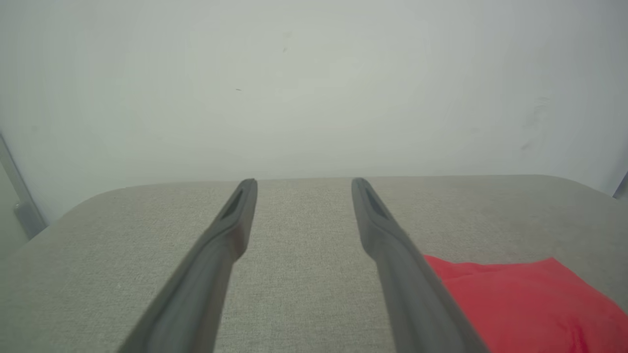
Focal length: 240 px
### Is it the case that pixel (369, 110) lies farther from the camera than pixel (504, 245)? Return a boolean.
true

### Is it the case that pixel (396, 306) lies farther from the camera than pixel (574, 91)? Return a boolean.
false

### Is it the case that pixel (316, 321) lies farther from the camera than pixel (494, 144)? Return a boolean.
false

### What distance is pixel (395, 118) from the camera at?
0.650 m

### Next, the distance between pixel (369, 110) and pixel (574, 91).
0.630 m

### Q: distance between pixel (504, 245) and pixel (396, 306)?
0.352 m

